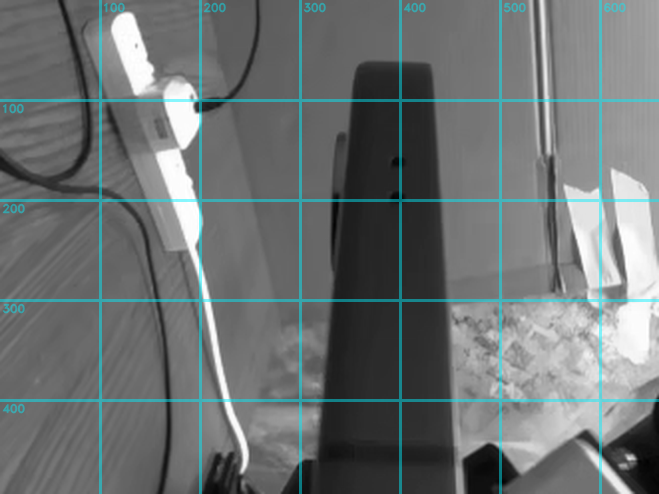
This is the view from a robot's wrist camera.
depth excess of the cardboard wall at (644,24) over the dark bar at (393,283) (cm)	77.9
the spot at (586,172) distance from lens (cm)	93.0
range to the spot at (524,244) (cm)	97.2
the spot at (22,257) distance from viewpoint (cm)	38.1
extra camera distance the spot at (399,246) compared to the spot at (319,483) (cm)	2.1
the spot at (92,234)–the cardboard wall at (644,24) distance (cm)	76.8
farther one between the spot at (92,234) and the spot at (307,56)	spot at (307,56)
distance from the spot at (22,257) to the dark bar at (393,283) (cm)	35.2
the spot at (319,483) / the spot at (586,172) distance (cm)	95.1
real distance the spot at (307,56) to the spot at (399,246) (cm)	84.6
